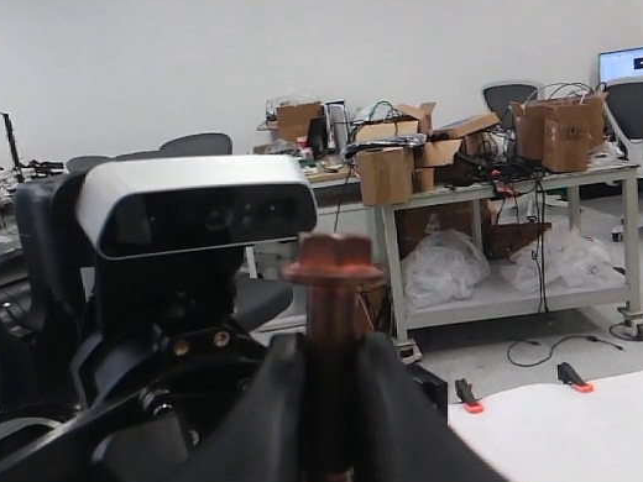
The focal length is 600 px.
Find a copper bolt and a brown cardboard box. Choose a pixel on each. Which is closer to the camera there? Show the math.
Copper bolt: pixel (333, 265), depth ≈ 10.6 cm
Brown cardboard box: pixel (382, 168), depth ≈ 212.8 cm
Compare the depths: 10.6 < 212.8
Closer: copper bolt
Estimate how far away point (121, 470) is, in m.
0.140
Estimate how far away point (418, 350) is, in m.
2.369
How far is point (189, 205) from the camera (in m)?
0.161
